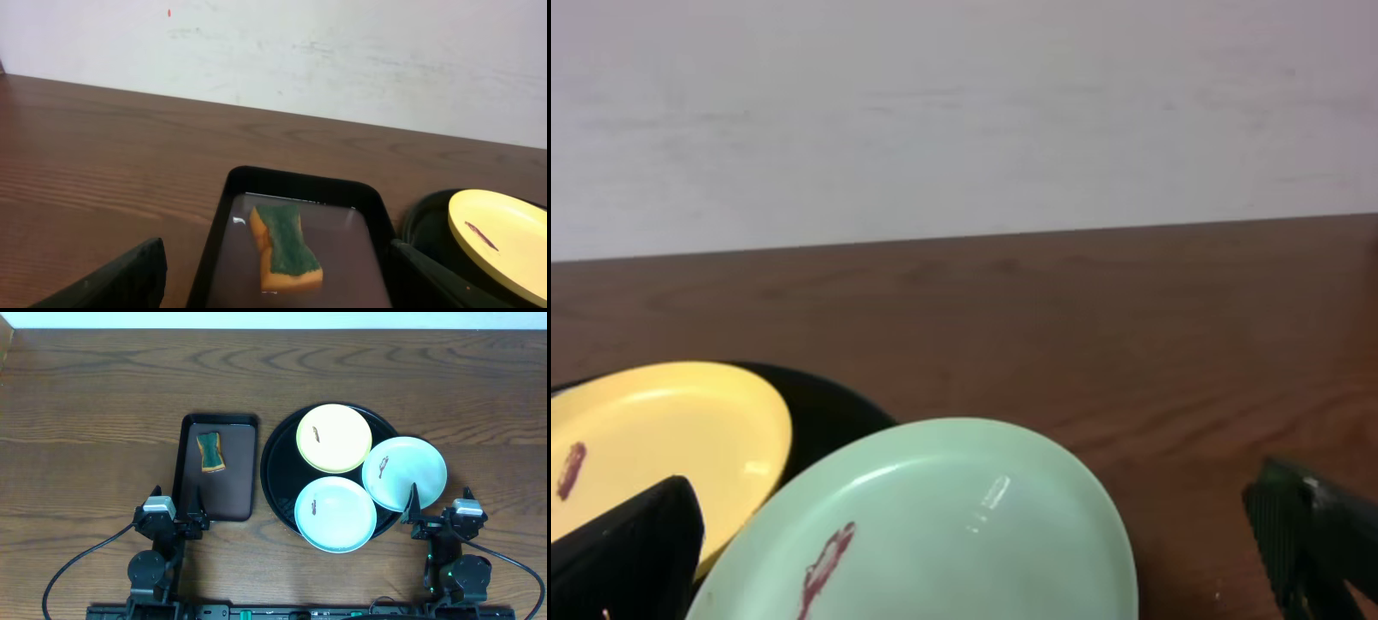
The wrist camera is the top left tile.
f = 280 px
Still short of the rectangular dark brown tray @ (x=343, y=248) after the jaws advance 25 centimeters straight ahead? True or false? False
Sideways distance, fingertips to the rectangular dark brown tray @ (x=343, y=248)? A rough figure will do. 0.08 meters right
